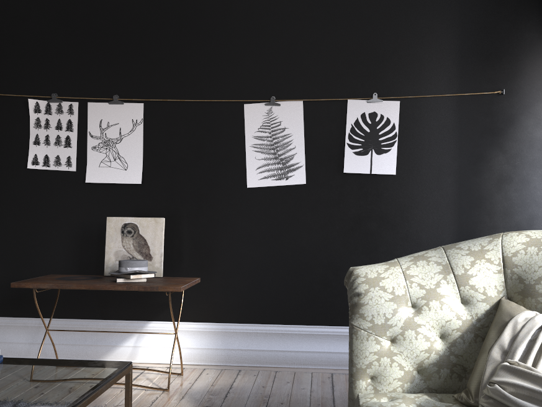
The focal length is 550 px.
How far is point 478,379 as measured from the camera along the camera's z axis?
2.07 meters

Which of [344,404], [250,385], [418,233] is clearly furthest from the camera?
[418,233]

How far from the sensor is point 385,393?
2.29m

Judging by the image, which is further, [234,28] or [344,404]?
[234,28]

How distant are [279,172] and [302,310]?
1.10m

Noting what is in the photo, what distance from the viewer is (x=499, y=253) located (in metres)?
2.39

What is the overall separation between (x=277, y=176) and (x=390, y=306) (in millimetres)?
2095

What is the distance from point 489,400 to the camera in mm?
1805

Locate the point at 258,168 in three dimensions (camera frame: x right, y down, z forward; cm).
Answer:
(-10, -28, 436)

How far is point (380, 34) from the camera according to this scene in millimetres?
4299

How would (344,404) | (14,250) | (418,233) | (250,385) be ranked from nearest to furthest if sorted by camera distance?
(344,404), (250,385), (418,233), (14,250)

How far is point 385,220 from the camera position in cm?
426

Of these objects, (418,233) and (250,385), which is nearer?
(250,385)

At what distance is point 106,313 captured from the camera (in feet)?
14.6

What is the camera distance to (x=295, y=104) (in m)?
4.34

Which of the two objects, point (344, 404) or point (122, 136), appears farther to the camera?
point (122, 136)

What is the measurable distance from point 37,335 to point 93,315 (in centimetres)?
48

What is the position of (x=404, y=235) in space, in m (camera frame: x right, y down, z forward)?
(1.04, 0.25, 4.24)

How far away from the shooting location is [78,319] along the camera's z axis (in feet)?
14.6

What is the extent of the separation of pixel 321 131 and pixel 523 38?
169 cm

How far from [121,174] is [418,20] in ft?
8.60

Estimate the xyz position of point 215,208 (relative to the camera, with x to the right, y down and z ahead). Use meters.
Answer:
(-0.44, 0.04, 4.38)

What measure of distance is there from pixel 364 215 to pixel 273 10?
1754mm
